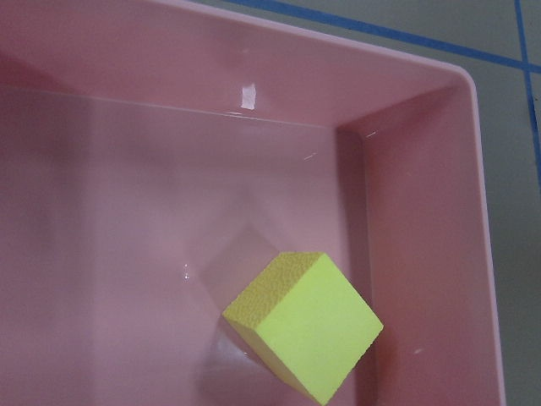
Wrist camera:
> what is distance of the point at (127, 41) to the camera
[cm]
~18.9 cm.
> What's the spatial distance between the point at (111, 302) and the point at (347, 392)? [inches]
~7.1 in.
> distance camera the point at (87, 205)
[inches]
~9.2 in.
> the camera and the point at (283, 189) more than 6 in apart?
Yes.
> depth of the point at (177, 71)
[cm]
~21.8 cm.
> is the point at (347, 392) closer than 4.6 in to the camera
No.
